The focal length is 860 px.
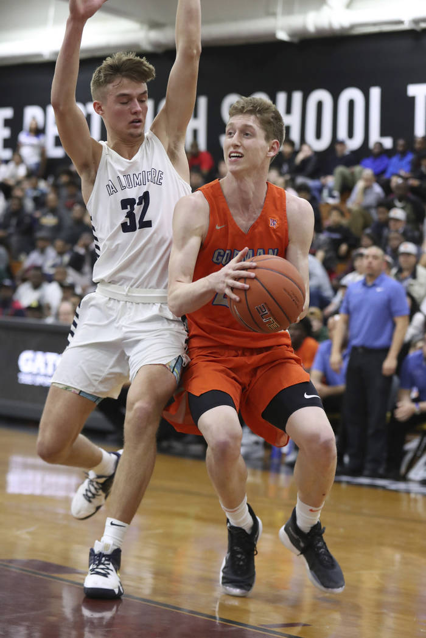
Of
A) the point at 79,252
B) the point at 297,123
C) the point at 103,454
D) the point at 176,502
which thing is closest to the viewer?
the point at 103,454

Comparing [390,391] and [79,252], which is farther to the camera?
[79,252]

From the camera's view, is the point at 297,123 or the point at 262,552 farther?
the point at 297,123

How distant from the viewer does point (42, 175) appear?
18750 mm

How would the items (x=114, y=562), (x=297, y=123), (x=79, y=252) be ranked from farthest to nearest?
(x=297, y=123) → (x=79, y=252) → (x=114, y=562)

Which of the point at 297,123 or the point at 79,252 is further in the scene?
the point at 297,123

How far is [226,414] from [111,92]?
1.57 m

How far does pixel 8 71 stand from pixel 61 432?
1855 cm

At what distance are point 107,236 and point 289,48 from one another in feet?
46.1

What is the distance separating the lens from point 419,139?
1366 centimetres

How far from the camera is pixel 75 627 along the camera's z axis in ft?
9.93

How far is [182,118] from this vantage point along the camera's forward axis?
13.4 ft

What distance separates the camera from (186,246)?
11.7 feet

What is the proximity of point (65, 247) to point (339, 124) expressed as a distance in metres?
5.65

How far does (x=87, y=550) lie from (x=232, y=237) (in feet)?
5.86

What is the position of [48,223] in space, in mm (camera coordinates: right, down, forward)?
(-2923, -1691, 15320)

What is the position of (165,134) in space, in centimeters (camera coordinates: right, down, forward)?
(-23, -89, 415)

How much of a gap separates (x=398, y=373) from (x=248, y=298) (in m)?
4.81

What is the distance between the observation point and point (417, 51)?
51.1ft

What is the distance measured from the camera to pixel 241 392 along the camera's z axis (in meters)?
3.72

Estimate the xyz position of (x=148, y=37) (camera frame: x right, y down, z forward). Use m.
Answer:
(-1.33, -5.77, 17.66)

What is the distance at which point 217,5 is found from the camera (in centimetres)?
1681

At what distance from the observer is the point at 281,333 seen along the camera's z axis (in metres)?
3.85
